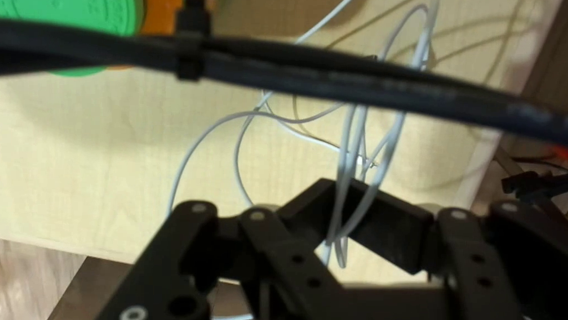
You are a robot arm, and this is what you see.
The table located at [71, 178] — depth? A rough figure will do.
approx. 45 centimetres
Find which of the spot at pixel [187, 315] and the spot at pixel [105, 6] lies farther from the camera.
the spot at pixel [105, 6]
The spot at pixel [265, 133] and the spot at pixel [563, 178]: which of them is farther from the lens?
the spot at pixel [563, 178]
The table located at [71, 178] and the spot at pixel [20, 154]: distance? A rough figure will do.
approx. 6 centimetres
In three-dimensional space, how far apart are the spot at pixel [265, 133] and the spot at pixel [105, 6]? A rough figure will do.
approx. 23 centimetres
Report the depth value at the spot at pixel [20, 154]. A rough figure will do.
approx. 44 centimetres
